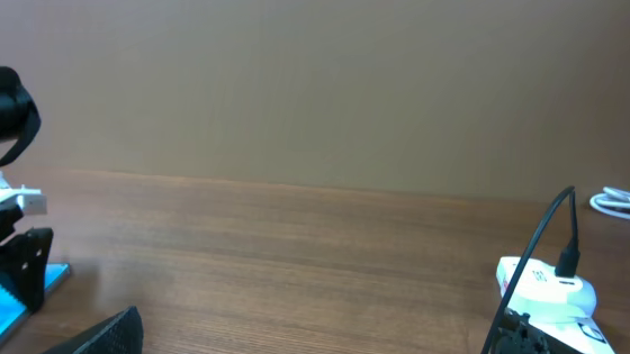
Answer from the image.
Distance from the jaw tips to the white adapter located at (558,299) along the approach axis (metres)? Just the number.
0.171
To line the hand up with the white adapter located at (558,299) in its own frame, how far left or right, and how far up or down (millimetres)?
202 right, then 134 down
